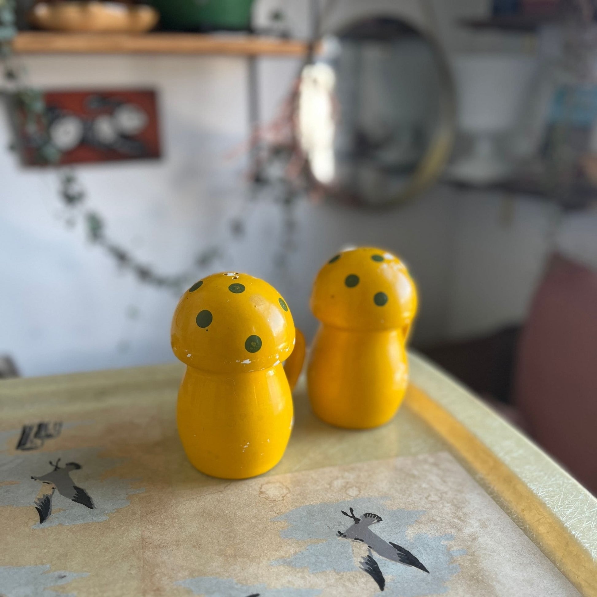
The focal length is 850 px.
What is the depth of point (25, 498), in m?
0.428
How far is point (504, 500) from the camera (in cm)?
43.1
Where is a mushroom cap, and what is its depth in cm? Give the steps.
Pixel: (232, 325)
Endpoints: (172, 324), (294, 325)
Apparent size = sqrt((294 - 172)^2 + (325 - 324)^2) = 122 px
True size ≈ 6.0 cm
Distance = focal length * true size / apparent size = 850 * 6.0 / 122 = 41.8 cm
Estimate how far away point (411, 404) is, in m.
0.492
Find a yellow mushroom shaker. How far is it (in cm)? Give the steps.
Pixel: (236, 374)
Endpoints: (232, 272), (237, 478)
Apparent size = sqrt((237 - 232)^2 + (478 - 272)^2) = 206 px
True size ≈ 10.3 cm
Distance = focal length * true size / apparent size = 850 * 10.3 / 206 = 42.5 cm
